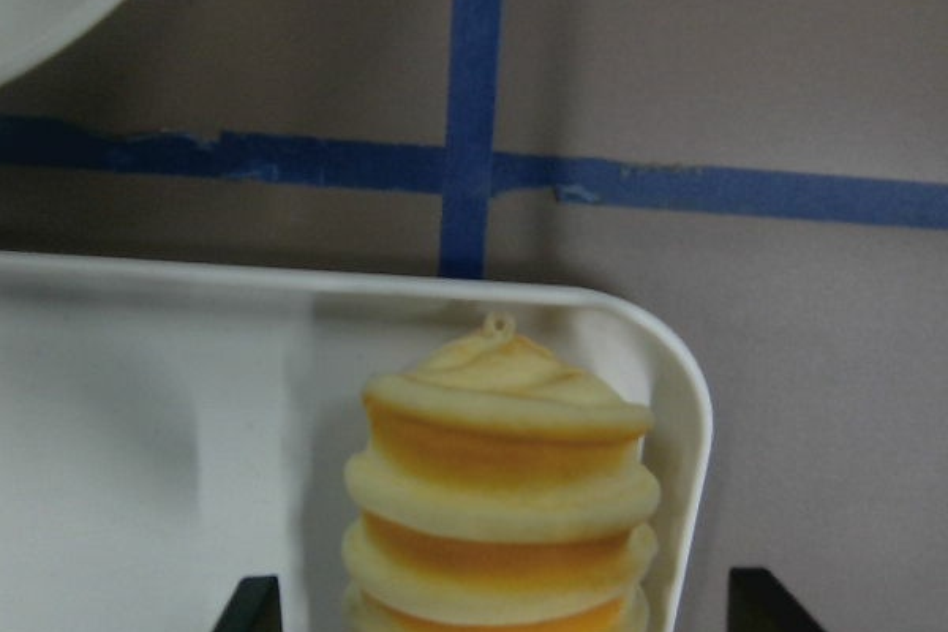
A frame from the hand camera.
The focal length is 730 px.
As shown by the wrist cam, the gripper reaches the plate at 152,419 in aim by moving up.
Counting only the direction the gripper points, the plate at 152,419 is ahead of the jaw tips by 0.5 inches.
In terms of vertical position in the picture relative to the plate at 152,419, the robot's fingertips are further down.
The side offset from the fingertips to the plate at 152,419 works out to 3.1 inches to the left.
